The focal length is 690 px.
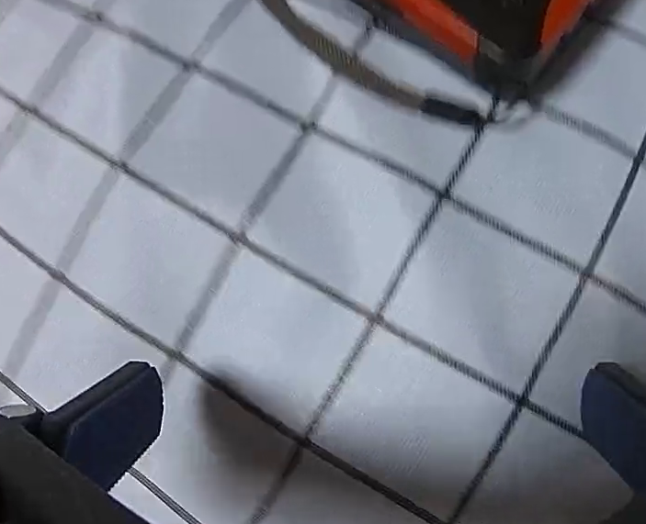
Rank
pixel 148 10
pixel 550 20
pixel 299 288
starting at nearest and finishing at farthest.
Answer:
pixel 550 20, pixel 299 288, pixel 148 10

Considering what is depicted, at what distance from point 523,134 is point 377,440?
0.283 feet

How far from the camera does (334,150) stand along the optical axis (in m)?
0.178

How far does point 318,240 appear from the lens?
6.84 inches

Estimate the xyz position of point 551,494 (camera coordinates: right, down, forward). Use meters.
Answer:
(0.054, 0.057, 0.152)

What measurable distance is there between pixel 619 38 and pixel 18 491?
7.09 inches

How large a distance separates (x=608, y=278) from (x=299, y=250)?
7.8 cm

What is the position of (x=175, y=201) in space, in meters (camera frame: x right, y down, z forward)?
(-0.040, -0.016, 0.182)

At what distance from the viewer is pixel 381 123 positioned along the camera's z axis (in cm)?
17.7

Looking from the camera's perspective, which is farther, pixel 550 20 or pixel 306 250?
pixel 306 250

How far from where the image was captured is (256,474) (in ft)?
0.544

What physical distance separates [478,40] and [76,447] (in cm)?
12.5

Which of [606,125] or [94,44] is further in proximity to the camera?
[94,44]

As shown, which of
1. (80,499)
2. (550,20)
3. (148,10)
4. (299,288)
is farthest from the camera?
(148,10)

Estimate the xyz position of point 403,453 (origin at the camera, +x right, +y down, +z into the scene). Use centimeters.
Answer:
(1.9, 4.7, 16.1)

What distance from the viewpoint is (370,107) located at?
0.585ft

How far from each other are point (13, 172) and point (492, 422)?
0.503ft

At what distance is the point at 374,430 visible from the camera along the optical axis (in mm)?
163

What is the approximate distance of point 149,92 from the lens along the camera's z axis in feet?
0.625

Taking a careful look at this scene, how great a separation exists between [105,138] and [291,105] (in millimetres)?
56

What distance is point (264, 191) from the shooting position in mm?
179

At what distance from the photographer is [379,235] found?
6.74 inches

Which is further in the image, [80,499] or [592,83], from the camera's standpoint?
[592,83]
